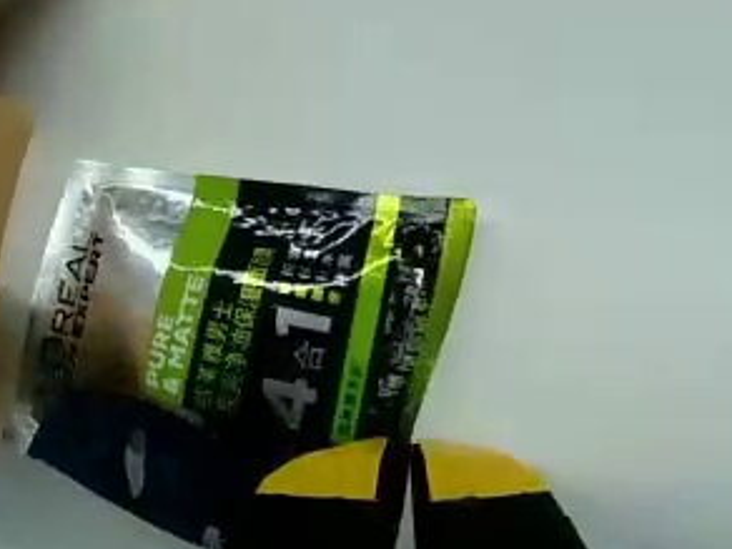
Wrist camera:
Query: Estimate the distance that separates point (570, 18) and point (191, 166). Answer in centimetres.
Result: 14.0 centimetres
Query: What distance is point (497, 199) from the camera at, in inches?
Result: 5.7 inches
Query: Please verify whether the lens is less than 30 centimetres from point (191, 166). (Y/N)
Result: Y
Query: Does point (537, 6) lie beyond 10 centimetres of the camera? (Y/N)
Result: Y
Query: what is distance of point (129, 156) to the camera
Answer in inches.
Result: 7.3 inches
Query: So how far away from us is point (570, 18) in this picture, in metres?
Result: 0.151 metres
